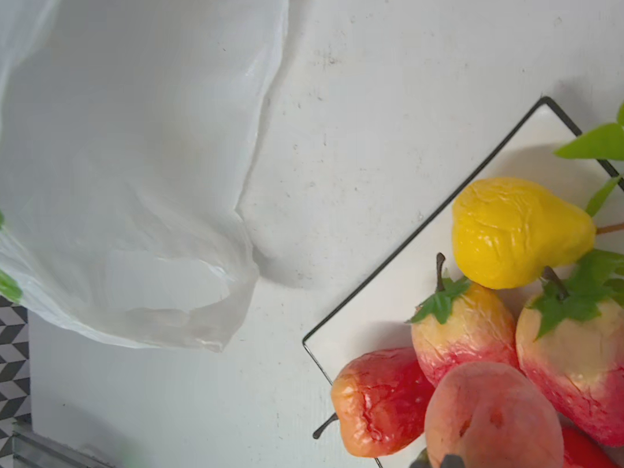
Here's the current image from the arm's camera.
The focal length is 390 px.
(1) Guess how far pixel (513,271) is from the lens.
Solution: ~6.3 inches
(2) What depth does the camera see pixel (595,55) at?
Solution: ~7.0 inches
(3) Judging by depth only, is pixel (172,426) nearer to the viewer than pixel (517,97)?
Solution: no
(4) For this image, is pixel (294,433) less than 29 inches away from the camera?
Solution: yes
(5) Next: pixel (254,282) or pixel (565,288), which is closer to the camera?
Solution: pixel (565,288)
